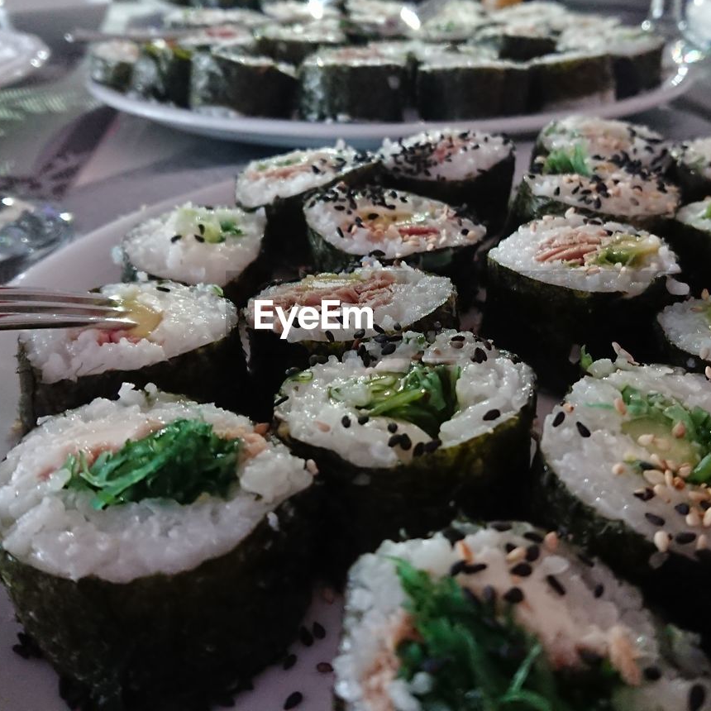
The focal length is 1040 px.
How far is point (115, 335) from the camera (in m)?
0.187
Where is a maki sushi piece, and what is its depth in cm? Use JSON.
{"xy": [676, 489], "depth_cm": 15.7}
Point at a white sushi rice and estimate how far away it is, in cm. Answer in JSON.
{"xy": [135, 524], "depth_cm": 15.2}
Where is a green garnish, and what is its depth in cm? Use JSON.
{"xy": [159, 465], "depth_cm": 15.2}
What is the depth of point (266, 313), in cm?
19.6
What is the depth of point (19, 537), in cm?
15.0
